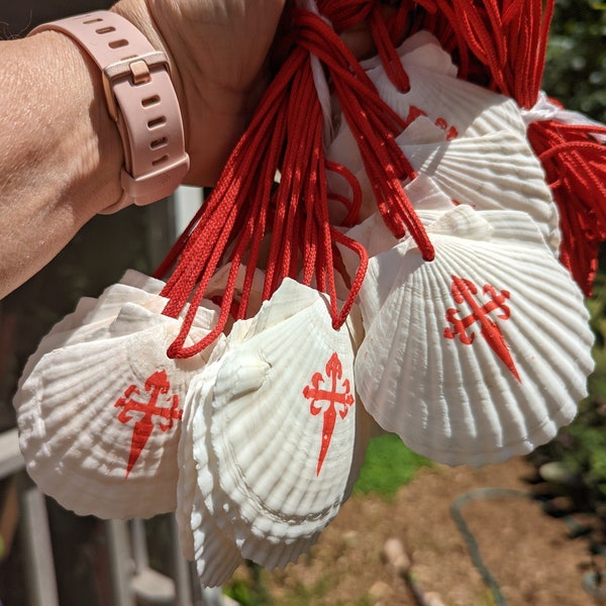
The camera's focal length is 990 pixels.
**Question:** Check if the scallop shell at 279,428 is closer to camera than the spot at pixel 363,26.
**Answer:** yes

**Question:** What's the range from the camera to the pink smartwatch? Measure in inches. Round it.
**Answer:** 14 inches.

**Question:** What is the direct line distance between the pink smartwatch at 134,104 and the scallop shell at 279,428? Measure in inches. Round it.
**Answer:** Straight line: 5 inches.

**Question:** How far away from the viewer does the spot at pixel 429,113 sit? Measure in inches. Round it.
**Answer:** Maybe 15 inches.

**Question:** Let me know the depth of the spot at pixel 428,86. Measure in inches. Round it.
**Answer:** 15 inches.

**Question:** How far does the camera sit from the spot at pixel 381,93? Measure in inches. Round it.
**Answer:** Roughly 15 inches.

